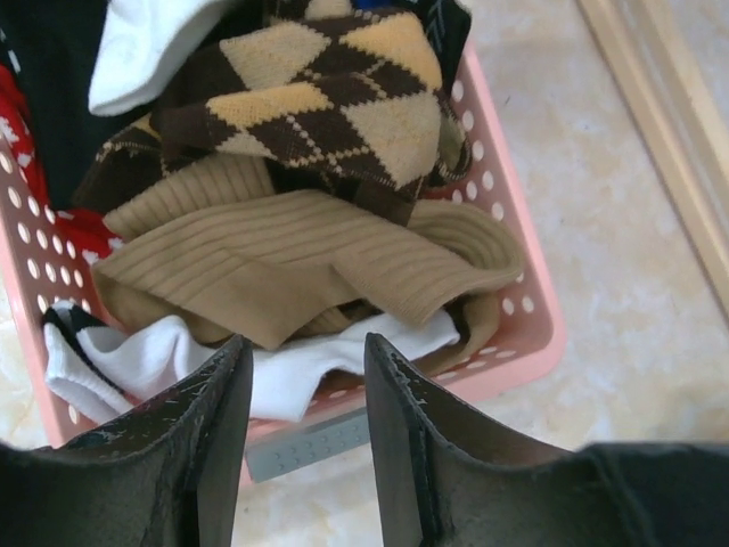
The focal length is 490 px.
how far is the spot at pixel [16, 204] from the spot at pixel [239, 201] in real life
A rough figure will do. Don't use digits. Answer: Ninety-one millimetres
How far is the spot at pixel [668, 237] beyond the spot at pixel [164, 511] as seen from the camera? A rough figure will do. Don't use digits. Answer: Two hundred seventy-eight millimetres
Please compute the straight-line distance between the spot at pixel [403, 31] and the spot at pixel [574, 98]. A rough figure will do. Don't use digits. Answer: One hundred ninety-two millimetres
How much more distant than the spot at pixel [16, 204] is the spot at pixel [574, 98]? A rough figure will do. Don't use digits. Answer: One hundred forty-eight millimetres
